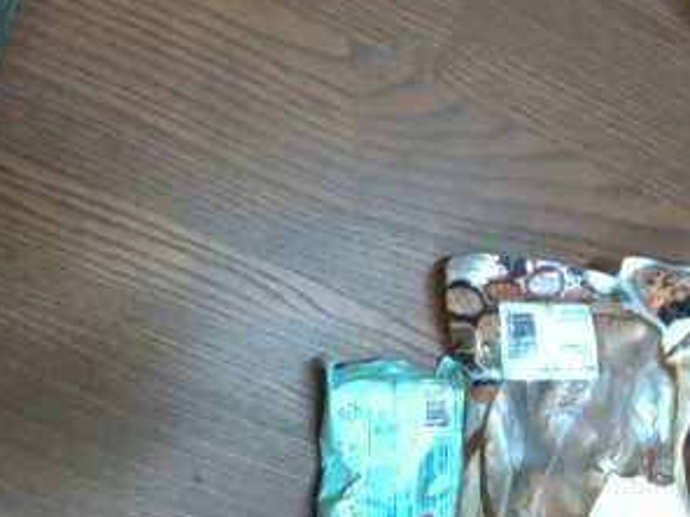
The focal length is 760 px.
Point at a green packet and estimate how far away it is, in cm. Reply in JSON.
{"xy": [395, 404], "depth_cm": 38.1}
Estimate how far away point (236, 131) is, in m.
0.382
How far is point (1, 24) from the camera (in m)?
0.302
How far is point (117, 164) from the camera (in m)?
0.371
